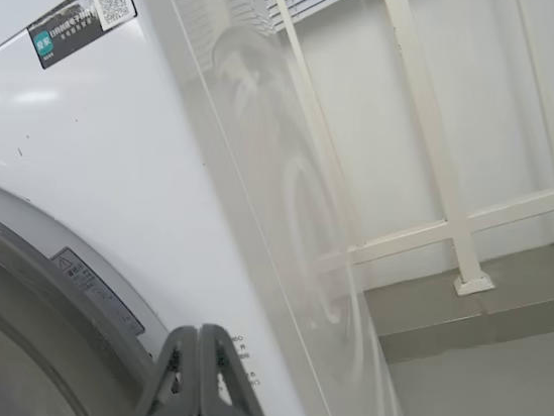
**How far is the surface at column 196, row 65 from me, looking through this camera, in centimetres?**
About 29.5 cm from the camera.

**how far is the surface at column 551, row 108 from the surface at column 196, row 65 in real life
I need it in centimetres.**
Approximately 93.7 cm.

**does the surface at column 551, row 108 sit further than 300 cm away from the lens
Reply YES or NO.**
NO

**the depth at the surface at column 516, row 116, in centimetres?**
Around 107.1 cm.

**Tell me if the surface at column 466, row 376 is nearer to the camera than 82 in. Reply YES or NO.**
YES

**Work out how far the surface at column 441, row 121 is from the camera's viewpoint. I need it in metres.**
1.080 m.

